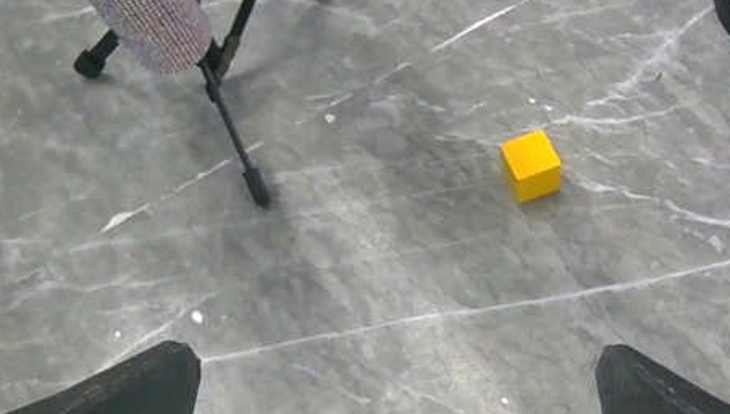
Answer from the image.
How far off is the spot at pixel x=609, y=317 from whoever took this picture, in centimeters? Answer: 33.9 cm.
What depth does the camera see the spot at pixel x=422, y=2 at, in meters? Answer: 0.470 m.
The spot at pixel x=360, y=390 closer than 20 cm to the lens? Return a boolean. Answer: False
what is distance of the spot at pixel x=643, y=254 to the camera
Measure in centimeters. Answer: 35.2 cm.
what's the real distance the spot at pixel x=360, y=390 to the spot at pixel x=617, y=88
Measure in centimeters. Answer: 22.8 cm.
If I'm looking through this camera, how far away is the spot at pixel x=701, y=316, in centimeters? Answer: 32.9 cm.
